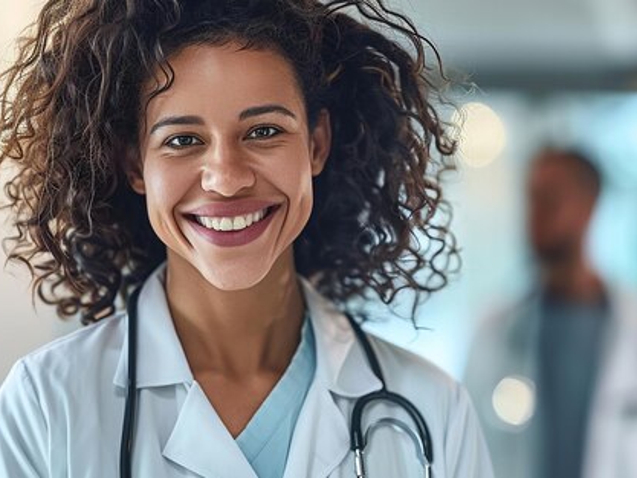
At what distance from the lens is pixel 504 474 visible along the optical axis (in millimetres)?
4918

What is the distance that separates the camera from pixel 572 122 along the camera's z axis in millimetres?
5385

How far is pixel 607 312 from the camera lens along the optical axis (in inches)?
160

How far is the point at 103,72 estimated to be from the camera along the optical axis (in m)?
1.43

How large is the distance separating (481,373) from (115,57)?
3099mm

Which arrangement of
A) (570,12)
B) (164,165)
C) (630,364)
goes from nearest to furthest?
(164,165), (630,364), (570,12)

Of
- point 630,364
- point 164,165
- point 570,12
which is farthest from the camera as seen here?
point 570,12

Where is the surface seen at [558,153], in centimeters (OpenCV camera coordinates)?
(71, -25, 427)

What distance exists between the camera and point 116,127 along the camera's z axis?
4.88ft

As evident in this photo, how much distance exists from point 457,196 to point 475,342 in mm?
984

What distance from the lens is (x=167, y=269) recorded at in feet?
5.24

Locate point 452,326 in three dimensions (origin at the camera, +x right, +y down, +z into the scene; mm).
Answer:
(514, 333, 5515)

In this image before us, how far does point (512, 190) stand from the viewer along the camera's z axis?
5.47 meters

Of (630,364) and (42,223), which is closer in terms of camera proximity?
(42,223)

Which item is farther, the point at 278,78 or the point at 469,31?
the point at 469,31

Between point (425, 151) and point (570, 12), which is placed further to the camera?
point (570, 12)

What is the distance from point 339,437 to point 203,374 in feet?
0.54

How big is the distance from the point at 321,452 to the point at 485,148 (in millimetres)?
4027

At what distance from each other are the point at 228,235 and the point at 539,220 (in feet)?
9.19

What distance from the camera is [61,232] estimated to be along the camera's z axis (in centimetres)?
155

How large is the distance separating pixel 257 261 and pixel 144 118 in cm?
19

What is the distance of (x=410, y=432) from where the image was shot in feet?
5.02

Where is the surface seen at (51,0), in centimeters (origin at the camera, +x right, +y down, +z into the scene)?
(-28, -25, 150)
